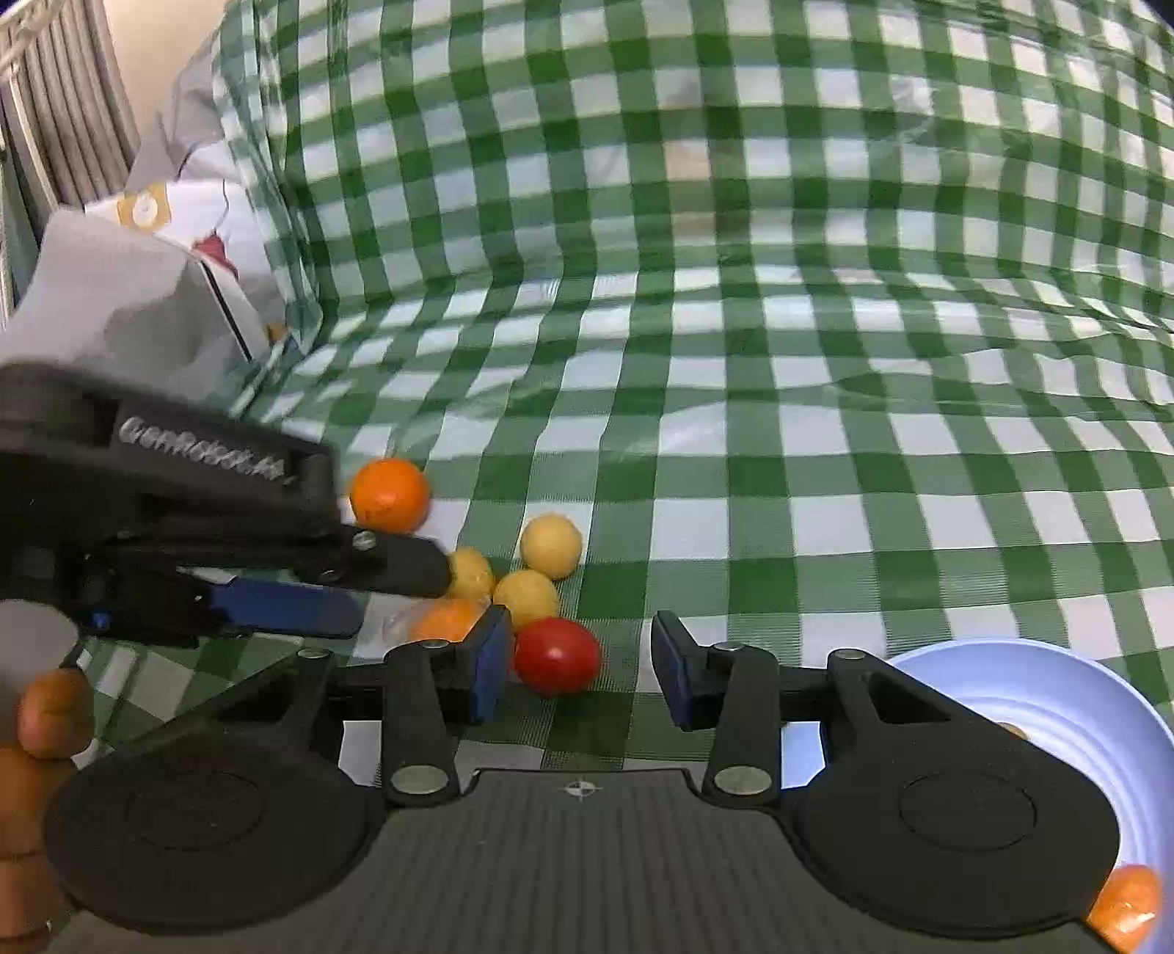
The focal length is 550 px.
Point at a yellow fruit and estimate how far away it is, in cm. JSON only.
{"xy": [552, 541], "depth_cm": 22.5}
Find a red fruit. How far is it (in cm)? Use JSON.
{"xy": [556, 654], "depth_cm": 18.7}
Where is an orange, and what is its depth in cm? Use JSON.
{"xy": [389, 492], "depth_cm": 24.8}
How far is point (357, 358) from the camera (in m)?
0.403
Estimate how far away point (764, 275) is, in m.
0.370
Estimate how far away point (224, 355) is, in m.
0.380
